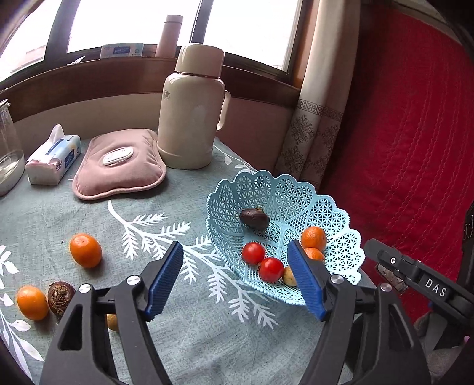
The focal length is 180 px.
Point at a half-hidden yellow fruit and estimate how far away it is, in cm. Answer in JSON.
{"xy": [112, 321], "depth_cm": 10.2}
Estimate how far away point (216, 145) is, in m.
0.477
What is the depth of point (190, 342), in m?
0.123
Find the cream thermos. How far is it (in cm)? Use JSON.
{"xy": [189, 112], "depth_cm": 29.5}
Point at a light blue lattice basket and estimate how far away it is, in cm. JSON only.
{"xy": [326, 207], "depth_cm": 27.5}
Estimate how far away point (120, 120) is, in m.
0.423
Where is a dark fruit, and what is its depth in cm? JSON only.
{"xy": [254, 219], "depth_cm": 23.3}
